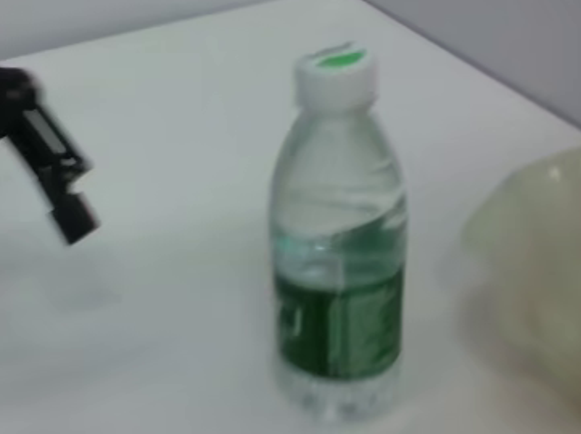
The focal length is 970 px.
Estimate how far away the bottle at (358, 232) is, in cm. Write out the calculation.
Physical size ≈ 5.7 cm
Endpoints: (271, 232), (406, 232)
Size in the image = 406 - 271 = 135 px
Distance = focal length × physical size / size in the image = 970 × 5.7 / 135 = 41.0 cm
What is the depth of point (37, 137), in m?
0.44
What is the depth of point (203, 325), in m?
0.53
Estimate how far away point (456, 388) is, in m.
0.47
